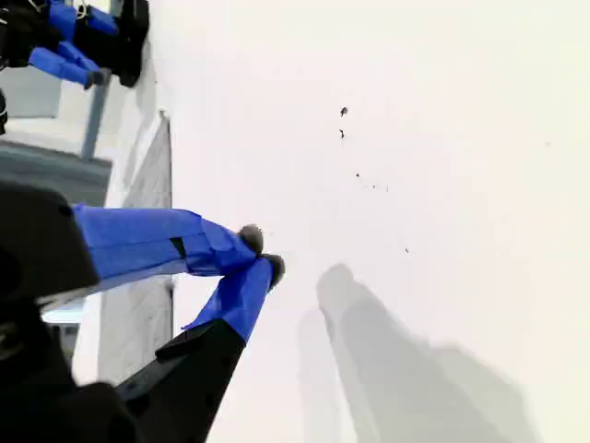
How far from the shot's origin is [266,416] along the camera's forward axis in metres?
0.17

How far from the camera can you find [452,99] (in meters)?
0.12

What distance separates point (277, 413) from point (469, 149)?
11.7 cm

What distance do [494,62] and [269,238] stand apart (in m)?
0.11

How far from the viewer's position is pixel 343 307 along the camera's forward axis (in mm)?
139

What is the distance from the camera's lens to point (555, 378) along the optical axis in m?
0.08

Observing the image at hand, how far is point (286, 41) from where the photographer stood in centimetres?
20.8

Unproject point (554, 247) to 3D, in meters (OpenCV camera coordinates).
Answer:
(0.054, 0.006, 0.088)

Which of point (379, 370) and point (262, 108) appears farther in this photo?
point (262, 108)

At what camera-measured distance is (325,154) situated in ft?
0.53

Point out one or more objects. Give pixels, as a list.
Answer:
- towel (139, 305)

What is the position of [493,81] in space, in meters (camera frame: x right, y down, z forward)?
(0.050, -0.035, 0.107)

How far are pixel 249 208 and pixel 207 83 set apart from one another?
5.57 inches

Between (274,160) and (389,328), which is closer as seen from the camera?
(389,328)

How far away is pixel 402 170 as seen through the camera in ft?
0.42

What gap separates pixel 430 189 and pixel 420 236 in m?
0.01

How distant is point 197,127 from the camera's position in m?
0.31

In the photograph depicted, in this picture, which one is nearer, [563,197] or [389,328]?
[563,197]
